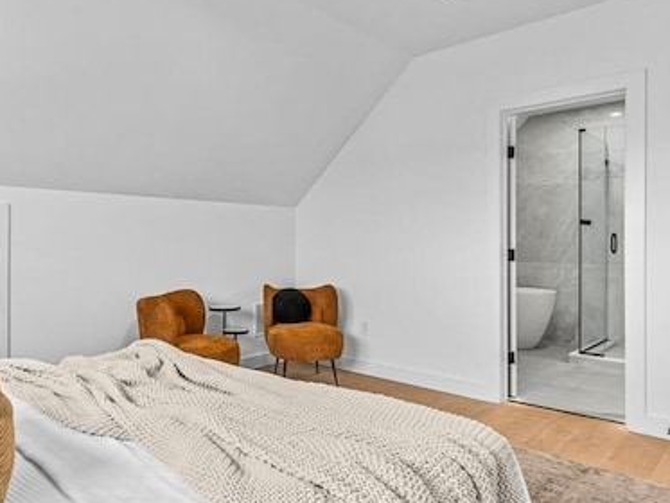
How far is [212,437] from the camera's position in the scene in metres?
1.38

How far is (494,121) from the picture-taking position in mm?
4064

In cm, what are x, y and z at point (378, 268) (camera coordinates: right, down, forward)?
(33, 14, 465)

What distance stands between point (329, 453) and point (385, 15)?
9.96 ft

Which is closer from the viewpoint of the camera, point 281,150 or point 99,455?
point 99,455

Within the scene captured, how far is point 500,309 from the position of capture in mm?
4082

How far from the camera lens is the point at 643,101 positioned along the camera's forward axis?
3.56 meters

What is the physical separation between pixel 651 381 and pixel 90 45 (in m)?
3.74

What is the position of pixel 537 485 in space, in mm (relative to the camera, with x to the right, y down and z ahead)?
(897, 1070, 2701)

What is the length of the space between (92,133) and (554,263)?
3.86 meters

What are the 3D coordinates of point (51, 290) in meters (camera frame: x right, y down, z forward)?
(-1.88, 0.26, 3.33)

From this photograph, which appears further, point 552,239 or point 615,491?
point 552,239

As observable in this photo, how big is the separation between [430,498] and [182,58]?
276 cm

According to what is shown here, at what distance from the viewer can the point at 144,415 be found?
1476mm

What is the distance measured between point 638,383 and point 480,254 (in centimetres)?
120

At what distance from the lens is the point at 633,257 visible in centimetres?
364

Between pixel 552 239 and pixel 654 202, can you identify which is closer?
pixel 654 202

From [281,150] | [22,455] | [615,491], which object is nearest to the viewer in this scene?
[22,455]

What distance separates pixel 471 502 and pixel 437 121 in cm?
345

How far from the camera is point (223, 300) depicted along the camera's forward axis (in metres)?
4.48

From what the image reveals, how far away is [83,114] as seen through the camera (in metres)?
3.01

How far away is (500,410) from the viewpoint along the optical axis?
12.8ft

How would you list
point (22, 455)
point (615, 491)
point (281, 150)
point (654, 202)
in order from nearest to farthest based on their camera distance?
point (22, 455) → point (615, 491) → point (654, 202) → point (281, 150)
